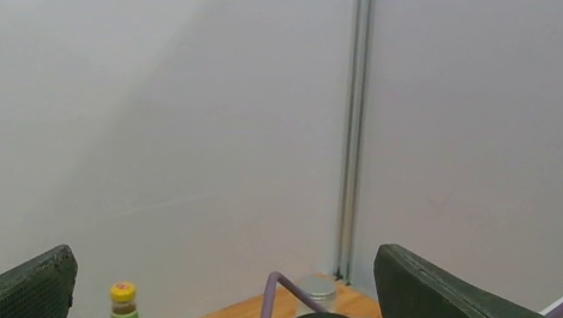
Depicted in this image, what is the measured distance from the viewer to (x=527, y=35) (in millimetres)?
852

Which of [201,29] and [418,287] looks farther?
[201,29]

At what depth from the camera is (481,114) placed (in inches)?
36.21

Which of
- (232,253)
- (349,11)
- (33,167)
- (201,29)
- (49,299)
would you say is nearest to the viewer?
(49,299)

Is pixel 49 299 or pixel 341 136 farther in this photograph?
pixel 341 136

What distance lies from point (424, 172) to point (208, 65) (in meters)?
0.458

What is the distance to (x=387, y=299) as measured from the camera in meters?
0.142

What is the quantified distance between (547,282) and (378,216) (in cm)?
33.6

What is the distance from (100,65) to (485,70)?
623 millimetres

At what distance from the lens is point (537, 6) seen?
83.5 cm

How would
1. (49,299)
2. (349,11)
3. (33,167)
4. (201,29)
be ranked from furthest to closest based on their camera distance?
(349,11), (201,29), (33,167), (49,299)

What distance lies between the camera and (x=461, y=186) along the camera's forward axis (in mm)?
962

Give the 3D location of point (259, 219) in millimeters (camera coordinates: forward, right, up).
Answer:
(997, -44, -116)

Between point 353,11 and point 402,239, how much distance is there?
0.465 metres

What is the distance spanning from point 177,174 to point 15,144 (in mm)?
265

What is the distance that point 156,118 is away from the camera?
80.4 centimetres

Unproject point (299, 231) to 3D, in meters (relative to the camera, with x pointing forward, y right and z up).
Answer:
(1.079, 0.035, -0.150)

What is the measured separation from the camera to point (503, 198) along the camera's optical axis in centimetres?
91.0

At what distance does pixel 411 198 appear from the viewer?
40.99 inches

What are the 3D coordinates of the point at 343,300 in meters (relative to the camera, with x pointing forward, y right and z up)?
(1.035, 0.121, -0.282)

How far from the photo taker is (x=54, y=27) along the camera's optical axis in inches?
26.46

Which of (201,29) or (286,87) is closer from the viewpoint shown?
(201,29)

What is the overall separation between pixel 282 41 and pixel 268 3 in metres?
0.074
